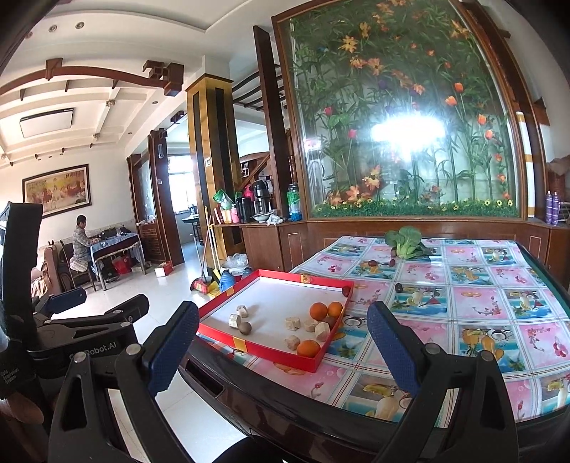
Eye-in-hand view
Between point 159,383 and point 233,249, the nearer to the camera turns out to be point 159,383.
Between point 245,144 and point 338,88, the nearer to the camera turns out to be point 338,88.
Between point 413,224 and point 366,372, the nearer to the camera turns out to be point 366,372.
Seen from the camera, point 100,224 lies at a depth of 3.50 m.
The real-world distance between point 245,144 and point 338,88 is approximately 4.58 m.
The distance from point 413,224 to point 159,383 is 1.56 m.
